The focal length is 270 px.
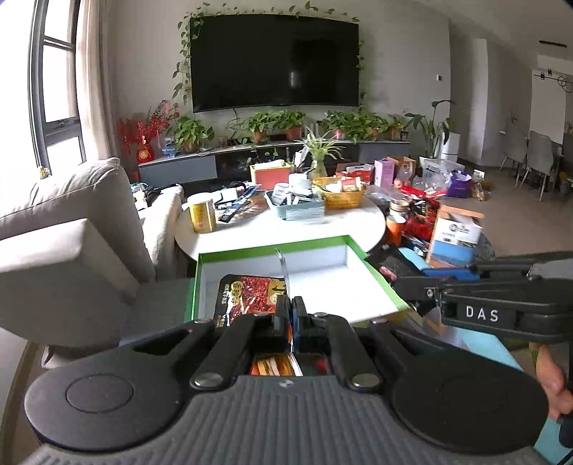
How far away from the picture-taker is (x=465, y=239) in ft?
2.20

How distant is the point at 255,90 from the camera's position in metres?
2.13

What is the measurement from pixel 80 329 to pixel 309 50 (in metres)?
2.62

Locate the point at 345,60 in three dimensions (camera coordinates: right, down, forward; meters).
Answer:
(0.573, -1.750, 2.158)

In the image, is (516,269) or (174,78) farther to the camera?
(174,78)

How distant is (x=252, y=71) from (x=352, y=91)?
1.01m

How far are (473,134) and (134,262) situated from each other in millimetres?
4550

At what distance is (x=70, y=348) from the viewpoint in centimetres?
58.9

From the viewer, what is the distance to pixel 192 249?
0.78 m

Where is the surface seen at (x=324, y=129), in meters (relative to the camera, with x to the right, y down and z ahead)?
(0.372, -1.071, 2.443)

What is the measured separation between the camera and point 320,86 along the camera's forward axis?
2.25 m

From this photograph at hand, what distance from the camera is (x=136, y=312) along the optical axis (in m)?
0.41

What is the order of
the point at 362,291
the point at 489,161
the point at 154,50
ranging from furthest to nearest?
the point at 489,161
the point at 154,50
the point at 362,291

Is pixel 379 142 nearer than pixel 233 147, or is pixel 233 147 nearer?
pixel 233 147

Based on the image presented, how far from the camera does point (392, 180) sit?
248.7 centimetres

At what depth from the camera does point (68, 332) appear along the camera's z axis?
0.50 metres

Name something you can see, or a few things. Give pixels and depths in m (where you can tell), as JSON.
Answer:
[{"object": "yellow basket", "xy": [342, 195], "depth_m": 0.965}, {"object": "thin red-and-black snack packet", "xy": [247, 293]}, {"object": "yellow can", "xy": [202, 216], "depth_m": 0.842}, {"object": "round white table", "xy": [322, 222], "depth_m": 0.906}, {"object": "blue tray", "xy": [297, 209], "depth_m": 0.887}, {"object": "grey sofa", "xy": [72, 222], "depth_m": 0.334}]

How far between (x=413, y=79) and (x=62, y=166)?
353.3 centimetres
